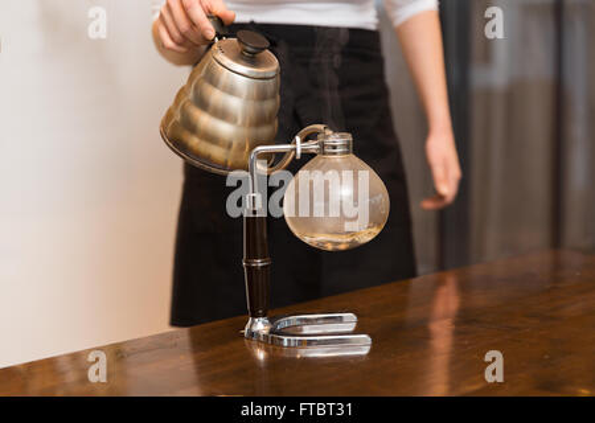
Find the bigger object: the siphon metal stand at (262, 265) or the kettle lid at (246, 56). The siphon metal stand
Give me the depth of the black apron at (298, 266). 1.96 m
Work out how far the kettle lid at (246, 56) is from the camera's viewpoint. 1.50 m
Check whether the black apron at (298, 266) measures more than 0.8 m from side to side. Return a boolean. False
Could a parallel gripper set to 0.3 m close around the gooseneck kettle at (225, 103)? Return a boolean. True
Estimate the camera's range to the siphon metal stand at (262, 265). 1.49 m
